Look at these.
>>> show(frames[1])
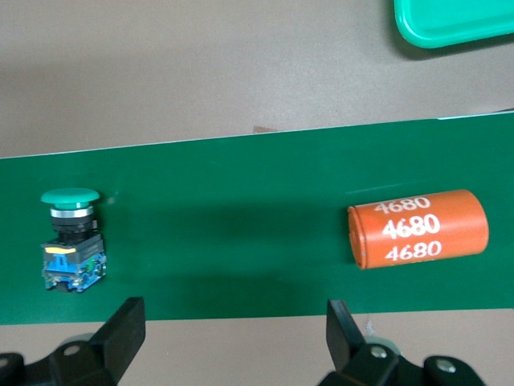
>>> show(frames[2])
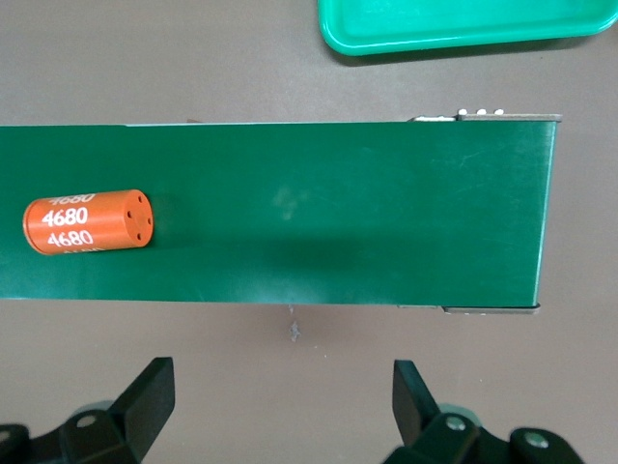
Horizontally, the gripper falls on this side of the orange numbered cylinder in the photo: right
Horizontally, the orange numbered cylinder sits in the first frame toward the right.
